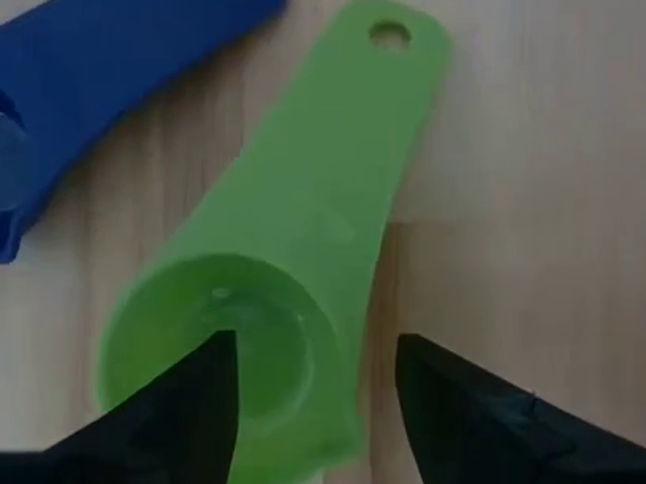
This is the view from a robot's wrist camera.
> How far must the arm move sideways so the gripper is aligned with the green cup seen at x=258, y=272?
0.6 in to the left.
